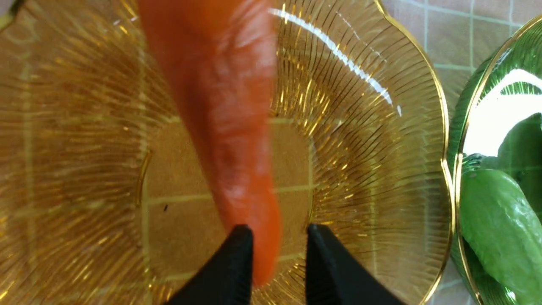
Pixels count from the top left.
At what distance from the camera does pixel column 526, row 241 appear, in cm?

It's 25.0 centimetres away.

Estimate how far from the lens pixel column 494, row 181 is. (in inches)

About 9.9 inches.

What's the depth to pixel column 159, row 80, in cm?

It's about 18.6 centimetres away.

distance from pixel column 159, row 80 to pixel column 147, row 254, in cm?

Around 8.6 centimetres, point to point.

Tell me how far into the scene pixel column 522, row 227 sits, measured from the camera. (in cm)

Roughly 24.8 centimetres from the viewpoint.

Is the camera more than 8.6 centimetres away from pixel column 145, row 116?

Yes.

